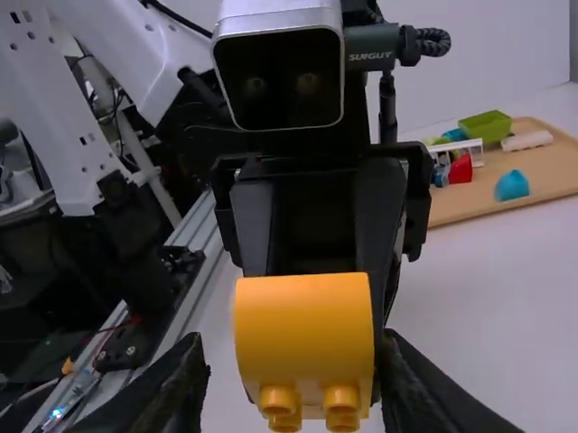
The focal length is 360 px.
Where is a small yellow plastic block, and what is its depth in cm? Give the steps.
Location: (303, 327)
Edge pixels: (237, 357), (373, 351)
Size in the image = √((373 − 237)² + (357 − 351)²) = 136 px
Actual size ≈ 3.1 cm
Distance from the camera = focal length × actual size ÷ size in the image = 360 × 3.1 ÷ 136 = 8.2 cm
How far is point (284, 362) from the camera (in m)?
0.079
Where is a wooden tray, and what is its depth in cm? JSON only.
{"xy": [551, 166], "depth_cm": 47.2}
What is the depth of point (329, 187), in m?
0.149
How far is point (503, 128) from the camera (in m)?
0.543
